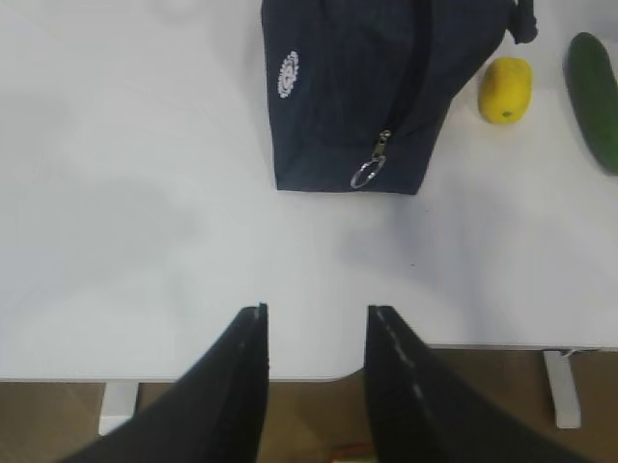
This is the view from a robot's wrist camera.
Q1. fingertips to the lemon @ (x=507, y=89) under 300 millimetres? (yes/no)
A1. no

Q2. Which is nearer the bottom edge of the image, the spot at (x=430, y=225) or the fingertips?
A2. The fingertips are nearer the bottom of the image than the spot at (x=430, y=225).

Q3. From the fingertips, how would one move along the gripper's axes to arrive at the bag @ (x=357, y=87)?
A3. Looks like 28 millimetres to the right, 42 millimetres up and 226 millimetres forward.

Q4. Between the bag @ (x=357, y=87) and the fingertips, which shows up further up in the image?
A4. The bag @ (x=357, y=87) is further up in the image.

